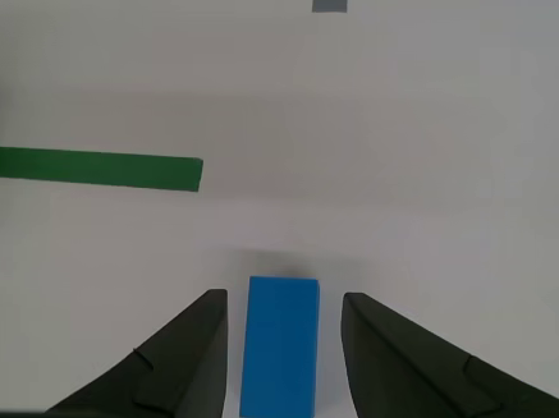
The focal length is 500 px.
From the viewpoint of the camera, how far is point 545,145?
1.078ft

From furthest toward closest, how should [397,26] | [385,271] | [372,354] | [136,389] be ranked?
[397,26]
[385,271]
[372,354]
[136,389]

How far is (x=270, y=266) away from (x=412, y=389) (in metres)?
0.25

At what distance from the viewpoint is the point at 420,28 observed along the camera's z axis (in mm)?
362

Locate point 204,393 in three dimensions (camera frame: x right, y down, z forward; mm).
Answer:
(-11, 28, 73)

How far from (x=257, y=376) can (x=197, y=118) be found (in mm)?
189

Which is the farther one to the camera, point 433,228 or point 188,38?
point 188,38

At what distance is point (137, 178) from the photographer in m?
0.35

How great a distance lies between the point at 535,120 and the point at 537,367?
0.15 m

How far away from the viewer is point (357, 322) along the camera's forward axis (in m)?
0.09

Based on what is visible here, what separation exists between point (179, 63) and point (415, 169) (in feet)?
0.62

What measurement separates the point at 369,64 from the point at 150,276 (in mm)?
213

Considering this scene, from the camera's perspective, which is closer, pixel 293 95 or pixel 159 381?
pixel 159 381

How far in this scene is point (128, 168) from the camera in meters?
0.35

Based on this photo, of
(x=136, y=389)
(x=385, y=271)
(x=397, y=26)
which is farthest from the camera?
(x=397, y=26)

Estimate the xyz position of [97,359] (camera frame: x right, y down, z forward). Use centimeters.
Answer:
(-12.1, 10.1, 32.0)

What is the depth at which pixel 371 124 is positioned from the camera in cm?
34.4

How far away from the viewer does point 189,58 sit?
0.38 meters

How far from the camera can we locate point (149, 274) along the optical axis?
0.33m

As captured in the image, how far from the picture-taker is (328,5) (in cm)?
37.6

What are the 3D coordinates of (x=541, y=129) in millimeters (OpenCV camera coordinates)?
(168, -51, 331)

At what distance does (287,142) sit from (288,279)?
10.8 centimetres

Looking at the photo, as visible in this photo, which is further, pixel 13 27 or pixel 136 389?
pixel 13 27
